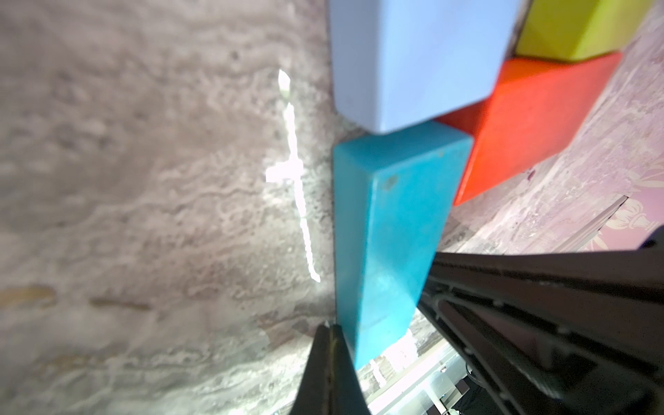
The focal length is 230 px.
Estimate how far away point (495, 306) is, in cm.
7.8
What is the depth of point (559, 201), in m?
0.184
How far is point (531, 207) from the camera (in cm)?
15.4
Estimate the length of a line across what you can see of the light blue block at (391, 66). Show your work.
Actual size ≈ 3.1 cm
Opposite edges: (332, 66), (500, 66)
Size in the image = 500 - 332 = 168 px
